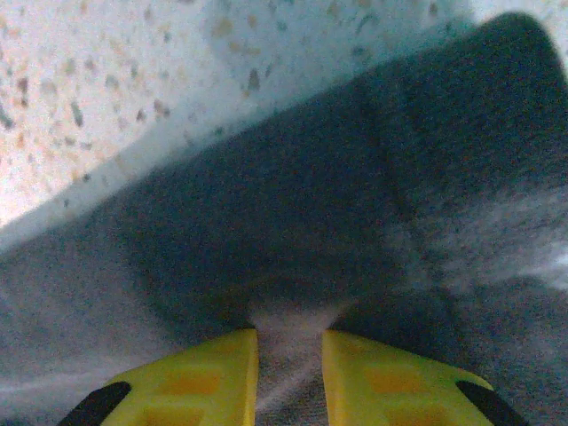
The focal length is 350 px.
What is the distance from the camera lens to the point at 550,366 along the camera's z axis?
0.085 meters

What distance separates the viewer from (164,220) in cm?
7.5

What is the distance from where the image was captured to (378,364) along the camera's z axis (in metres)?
0.070

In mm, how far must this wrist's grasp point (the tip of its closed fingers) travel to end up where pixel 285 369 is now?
7

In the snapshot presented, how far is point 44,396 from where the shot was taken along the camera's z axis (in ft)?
0.374

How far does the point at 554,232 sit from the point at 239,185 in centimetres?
6.4

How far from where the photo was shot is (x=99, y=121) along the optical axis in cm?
6.8

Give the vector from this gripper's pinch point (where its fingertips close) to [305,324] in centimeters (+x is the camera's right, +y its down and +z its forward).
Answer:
(0.4, -0.8, -0.8)

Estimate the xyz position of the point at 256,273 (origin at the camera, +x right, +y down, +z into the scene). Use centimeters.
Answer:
(-0.7, 1.3, 7.9)

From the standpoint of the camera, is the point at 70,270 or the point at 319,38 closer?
the point at 319,38

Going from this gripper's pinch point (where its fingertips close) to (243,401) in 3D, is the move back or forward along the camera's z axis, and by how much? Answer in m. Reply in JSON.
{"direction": "back", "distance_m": 0.027}

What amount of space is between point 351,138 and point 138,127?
0.136 feet

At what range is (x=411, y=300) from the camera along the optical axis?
0.081 m

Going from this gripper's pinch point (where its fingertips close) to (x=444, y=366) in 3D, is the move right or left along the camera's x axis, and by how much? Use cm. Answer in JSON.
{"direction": "right", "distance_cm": 3.0}

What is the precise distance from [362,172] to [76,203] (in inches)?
2.45

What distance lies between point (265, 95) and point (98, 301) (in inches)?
2.68

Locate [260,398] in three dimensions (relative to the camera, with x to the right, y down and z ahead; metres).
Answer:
(-0.007, 0.052, 0.099)

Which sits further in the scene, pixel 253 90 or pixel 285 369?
pixel 285 369

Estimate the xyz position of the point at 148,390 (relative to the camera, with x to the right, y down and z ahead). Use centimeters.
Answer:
(-2.4, 3.1, 6.1)

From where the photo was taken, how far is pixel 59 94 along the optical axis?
67 millimetres

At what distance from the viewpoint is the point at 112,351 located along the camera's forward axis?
0.319 feet

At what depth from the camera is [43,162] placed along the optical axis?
0.242 feet

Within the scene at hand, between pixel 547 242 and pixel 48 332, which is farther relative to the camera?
pixel 48 332

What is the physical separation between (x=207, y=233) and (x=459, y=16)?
2.38 inches

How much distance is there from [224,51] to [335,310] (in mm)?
60
